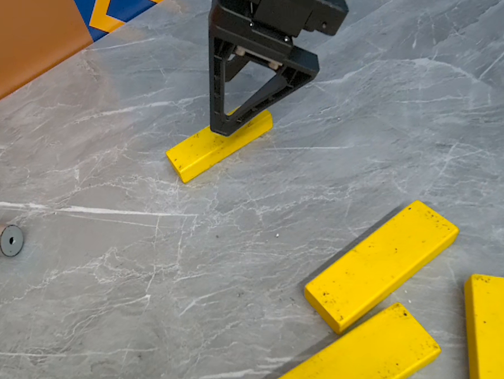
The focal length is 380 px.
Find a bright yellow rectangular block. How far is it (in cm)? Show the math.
Location: (360, 279)
Opposite edges: (318, 313), (440, 216)
Apparent size = √((440 − 318)² + (313 − 216)²) = 156 px
Actual size ≈ 9.3 cm
Distance = focal length × actual size ÷ apparent size = 380 × 9.3 ÷ 156 = 22.7 cm
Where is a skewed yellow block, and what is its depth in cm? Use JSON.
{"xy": [204, 149], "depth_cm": 31.0}
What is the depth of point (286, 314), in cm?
23.4
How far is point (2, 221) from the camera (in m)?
0.350
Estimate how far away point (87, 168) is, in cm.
35.9
